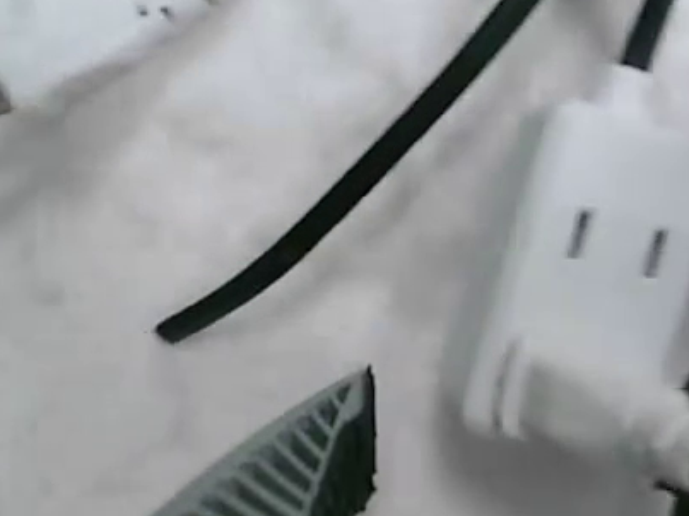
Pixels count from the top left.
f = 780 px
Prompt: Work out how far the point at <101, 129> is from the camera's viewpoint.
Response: approximately 13.2 centimetres

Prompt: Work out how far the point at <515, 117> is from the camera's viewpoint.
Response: approximately 11.8 centimetres

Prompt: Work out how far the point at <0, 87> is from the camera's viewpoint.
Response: approximately 12.5 centimetres

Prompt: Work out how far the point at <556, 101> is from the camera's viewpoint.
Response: approximately 11.6 centimetres

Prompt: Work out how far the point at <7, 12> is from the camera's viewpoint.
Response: approximately 13.2 centimetres

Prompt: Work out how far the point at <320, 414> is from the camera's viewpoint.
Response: approximately 11.7 centimetres

